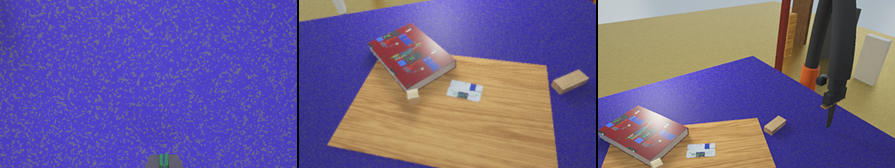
Prompt: How much distance lies between the spot at x=184, y=131 and the spot at x=58, y=62, point to point (centimeters)? Leave out the unit.
Response: 9.5

Prompt: Depth reading at the spot at x=191, y=59 (centimeters)? Leave out the unit.
Response: 15.6

Prompt: Guess how far the spot at x=206, y=16 is from the lens. Report lengths in centimeters. Leave out the unit.
Response: 15.2

Prompt: distance camera the spot at x=147, y=107
Report lengths in centimeters. Leave out the unit.
Response: 16.0

